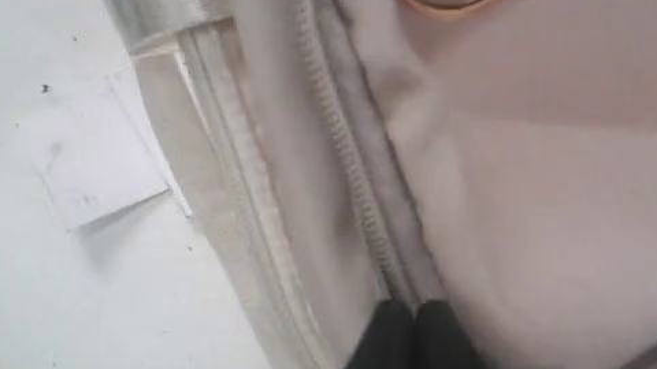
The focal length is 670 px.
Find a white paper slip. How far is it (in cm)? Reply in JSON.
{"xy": [92, 160], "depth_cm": 28.5}
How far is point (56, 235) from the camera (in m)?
0.28
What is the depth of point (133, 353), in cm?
29.1
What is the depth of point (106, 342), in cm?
28.9
